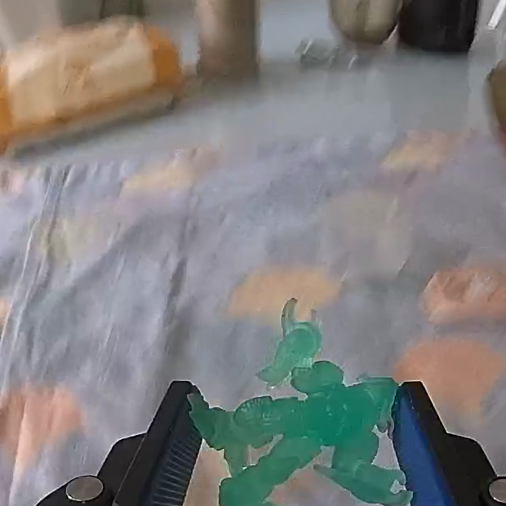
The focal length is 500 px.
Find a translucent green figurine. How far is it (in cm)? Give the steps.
Position in the image: (306, 439)
Edges: (213, 449), (398, 386)
Size in pixels = sqrt((398 - 213)^2 + (449 - 386)^2) = 195 px
Physical size: about 4.3 cm
Distance from the camera = focal length * physical size / size in pixels = 500 * 4.3 / 195 = 11.0 cm
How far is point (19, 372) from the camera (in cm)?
21.2
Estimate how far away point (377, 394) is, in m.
0.105
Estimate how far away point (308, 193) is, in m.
0.333
